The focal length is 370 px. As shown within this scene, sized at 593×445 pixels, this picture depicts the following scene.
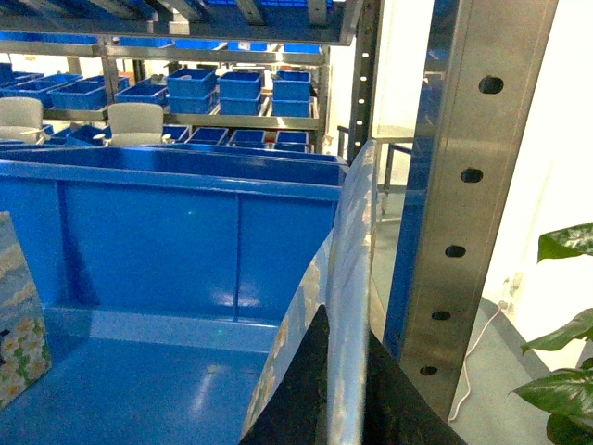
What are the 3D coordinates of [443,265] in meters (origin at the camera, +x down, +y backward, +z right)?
(0.023, -0.237, 0.088)

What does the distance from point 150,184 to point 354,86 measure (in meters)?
0.580

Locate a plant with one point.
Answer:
(566, 332)

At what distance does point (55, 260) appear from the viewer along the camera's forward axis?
1.336 feet

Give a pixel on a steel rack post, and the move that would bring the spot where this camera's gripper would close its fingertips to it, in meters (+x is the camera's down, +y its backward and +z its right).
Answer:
(473, 184), offset (-0.049, -0.114, 0.088)

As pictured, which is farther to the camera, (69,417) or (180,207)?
(180,207)

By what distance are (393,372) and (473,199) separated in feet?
0.562

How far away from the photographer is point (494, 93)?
195 millimetres

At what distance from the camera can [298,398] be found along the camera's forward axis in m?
0.067

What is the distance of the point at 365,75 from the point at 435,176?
0.659 meters

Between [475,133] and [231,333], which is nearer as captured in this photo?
[475,133]

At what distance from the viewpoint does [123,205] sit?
1.270 ft

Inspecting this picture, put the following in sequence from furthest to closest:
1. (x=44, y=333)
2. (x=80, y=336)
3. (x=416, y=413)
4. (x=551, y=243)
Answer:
(x=551, y=243) > (x=80, y=336) > (x=44, y=333) > (x=416, y=413)

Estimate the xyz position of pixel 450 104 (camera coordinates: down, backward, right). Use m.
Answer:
(-0.068, -0.199, 0.078)

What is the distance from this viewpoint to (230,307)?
419 millimetres

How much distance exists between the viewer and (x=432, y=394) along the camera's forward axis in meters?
0.282

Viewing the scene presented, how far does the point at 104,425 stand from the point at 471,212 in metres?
0.326

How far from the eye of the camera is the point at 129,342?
1.335ft

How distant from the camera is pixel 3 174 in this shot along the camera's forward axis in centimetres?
37.2
